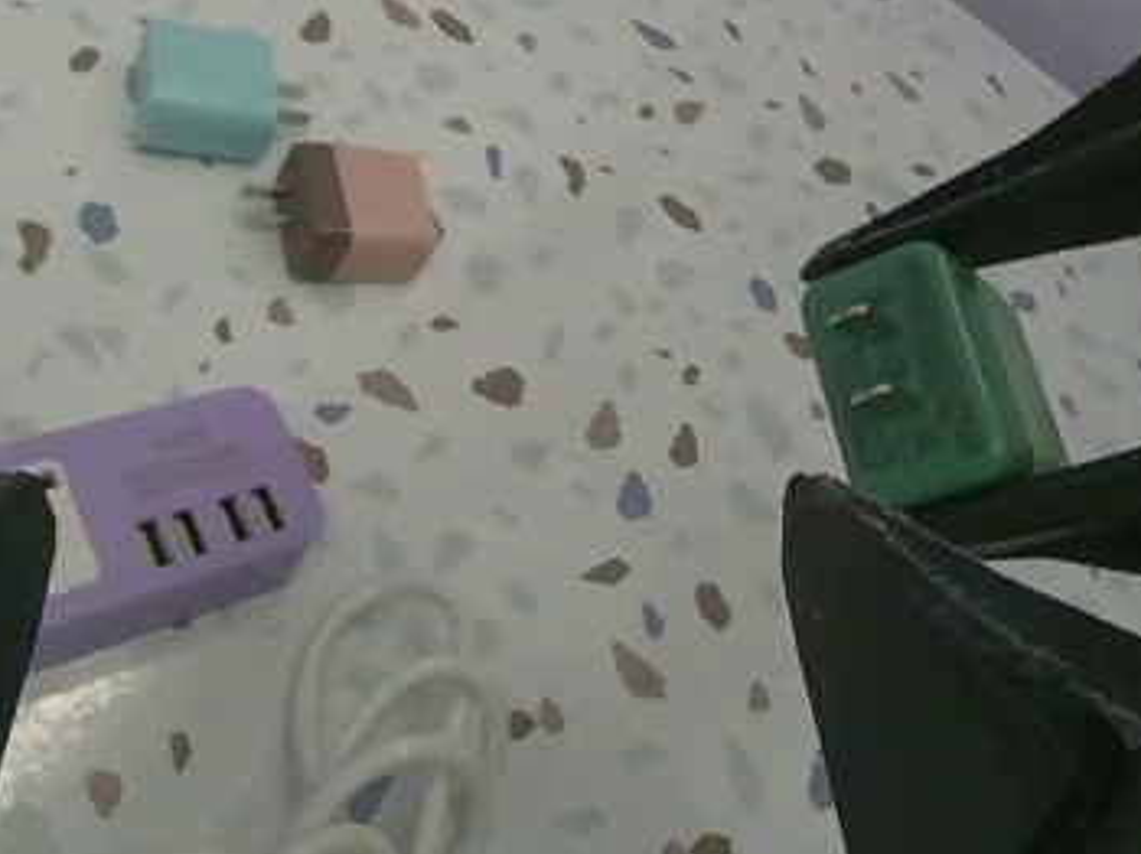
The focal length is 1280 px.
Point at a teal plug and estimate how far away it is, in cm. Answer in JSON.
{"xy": [940, 412], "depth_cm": 19.9}
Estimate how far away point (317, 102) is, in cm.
46.2
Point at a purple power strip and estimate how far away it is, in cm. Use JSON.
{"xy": [187, 506], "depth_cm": 32.1}
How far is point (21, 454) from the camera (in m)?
0.312
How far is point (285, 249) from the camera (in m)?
0.415
